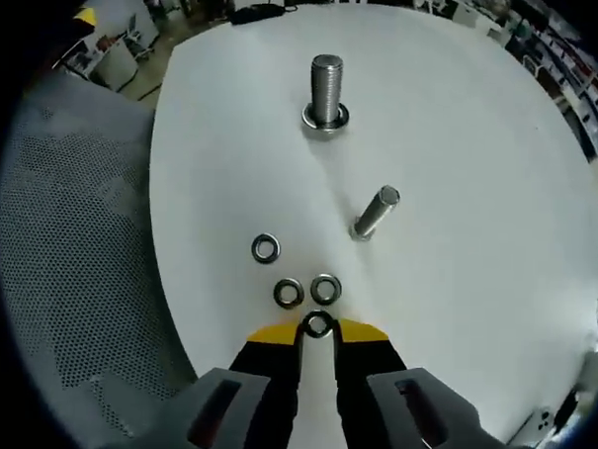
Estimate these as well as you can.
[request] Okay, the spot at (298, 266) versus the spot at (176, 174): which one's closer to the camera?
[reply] The spot at (298, 266).
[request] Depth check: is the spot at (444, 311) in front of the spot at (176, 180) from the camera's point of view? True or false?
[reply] True.
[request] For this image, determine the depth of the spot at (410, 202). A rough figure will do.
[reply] 14cm.
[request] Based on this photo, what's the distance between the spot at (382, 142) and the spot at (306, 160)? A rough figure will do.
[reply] 6cm.
